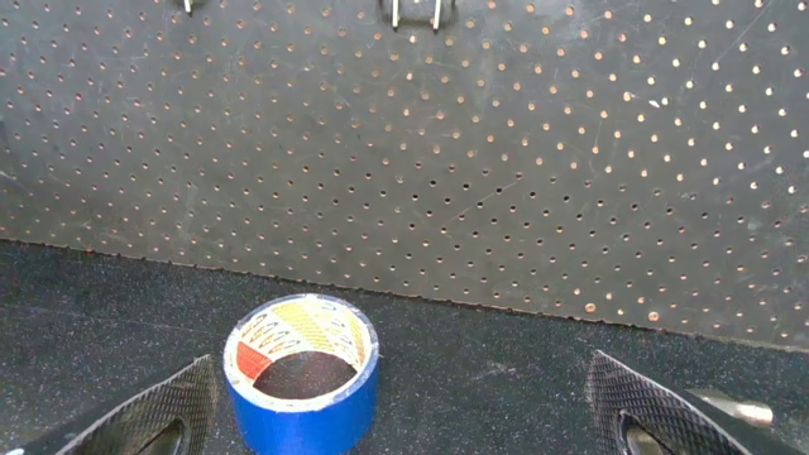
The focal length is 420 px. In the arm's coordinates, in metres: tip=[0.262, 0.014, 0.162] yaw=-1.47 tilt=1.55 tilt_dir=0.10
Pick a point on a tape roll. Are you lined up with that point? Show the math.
Tape roll: at (305, 340)
Where the gripper would land if lowered straight down: below the image
Error right in the image ≈ -0.063 m
Error up in the image ≈ 0.150 m
Image right, in the arm's axes = (cos(yaw), sin(yaw)) = (cos(-1.47), sin(-1.47)) = (0.101, -0.995)
Image up, in the arm's axes = (-sin(yaw), cos(yaw)) = (0.995, 0.101)
Move = error right * image right + error up * image up = -0.063 * (0.101, -0.995) + 0.150 * (0.995, 0.101) = (0.143, 0.078) m
Target = tip + move = (0.262, 0.014) + (0.143, 0.078) = (0.405, 0.092) m
Length of the move = sqrt(0.143^2 + 0.078^2) = 0.163 m
Lined up (within 0.02 m)? 0.163 >= 0.02, so no
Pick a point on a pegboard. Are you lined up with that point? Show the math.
Pegboard: at (535, 158)
Where the gripper would land if lowered straight down: below the image
Error right in the image ≈ 0.095 m
Error up in the image ≈ 0.222 m
Image right, in the arm's axes = (cos(yaw), sin(yaw)) = (cos(-1.47), sin(-1.47)) = (0.101, -0.995)
Image up, in the arm's axes = (-sin(yaw), cos(yaw)) = (0.995, 0.101)
Move = error right * image right + error up * image up = 0.095 * (0.101, -0.995) + 0.222 * (0.995, 0.101) = (0.230, -0.072) m
Target = tip + move = (0.262, 0.014) + (0.230, -0.072) = (0.492, -0.058) m
Length of the move = sqrt(0.230^2 + (-0.072)^2) = 0.241 m
Lined up (within 0.02 m)? 0.241 >= 0.02, so no
